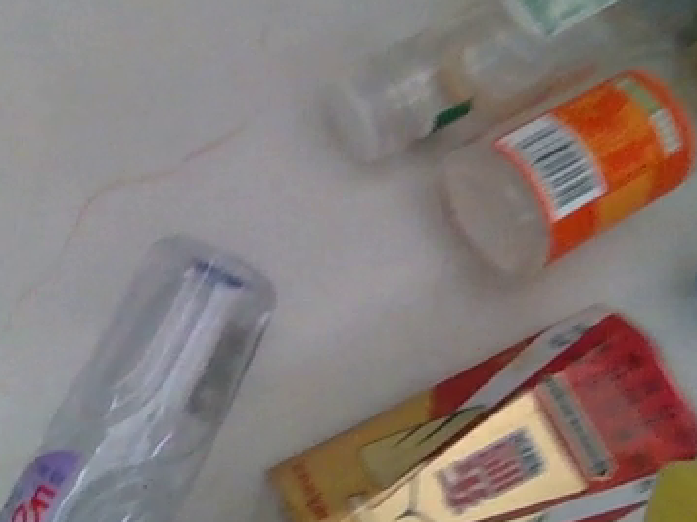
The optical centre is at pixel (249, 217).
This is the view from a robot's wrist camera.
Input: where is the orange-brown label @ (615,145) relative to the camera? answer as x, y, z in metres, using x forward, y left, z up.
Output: (0.286, -0.136, 0.027)
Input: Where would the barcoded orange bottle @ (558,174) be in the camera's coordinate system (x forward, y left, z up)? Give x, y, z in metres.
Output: (0.278, -0.112, 0.016)
